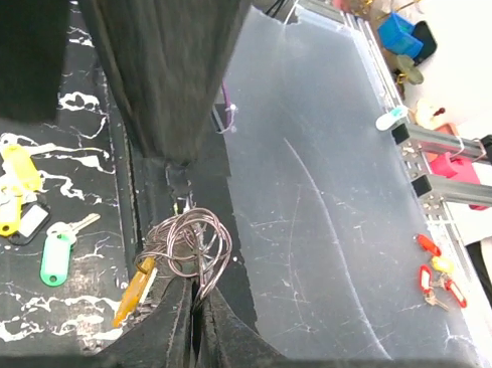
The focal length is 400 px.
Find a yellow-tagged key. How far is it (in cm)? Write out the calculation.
Position in the image: (12, 153)
Edge pixels: (8, 145), (39, 189)
Apparent size = √((39 − 8)² + (189 − 145)²) = 54 px
Physical size ≈ 5.2 cm
Depth = focal length × physical size / apparent size = 400 × 5.2 / 54 = 38.5 cm
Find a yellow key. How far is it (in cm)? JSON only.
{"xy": [442, 263], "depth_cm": 60.9}
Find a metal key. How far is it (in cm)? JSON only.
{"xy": [70, 230], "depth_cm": 36.4}
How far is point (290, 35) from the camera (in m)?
0.688
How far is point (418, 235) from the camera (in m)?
0.625
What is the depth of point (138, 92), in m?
0.066
